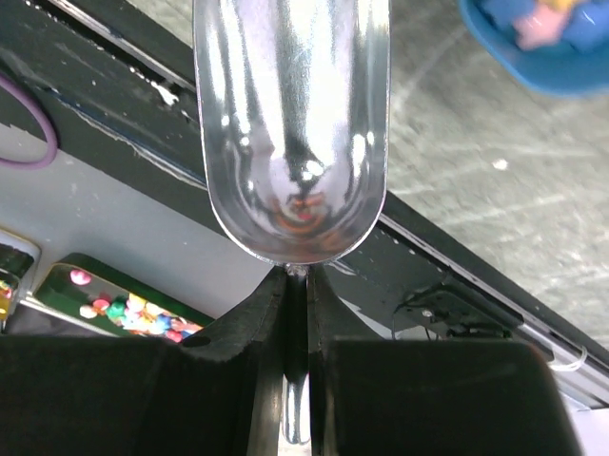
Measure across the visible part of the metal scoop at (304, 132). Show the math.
Real size: about 6.0 cm
Opposite edges: (201, 132), (387, 132)
Apparent size = 387 - 201 = 186 px
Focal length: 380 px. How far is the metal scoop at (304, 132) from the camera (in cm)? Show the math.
Depth = focal length * real size / apparent size = 380 * 6.0 / 186 = 12.3 cm
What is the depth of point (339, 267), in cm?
37.3
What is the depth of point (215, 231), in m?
0.36
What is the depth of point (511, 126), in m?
0.23
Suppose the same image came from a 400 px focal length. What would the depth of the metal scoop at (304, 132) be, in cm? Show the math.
Depth = focal length * real size / apparent size = 400 * 6.0 / 186 = 12.9 cm
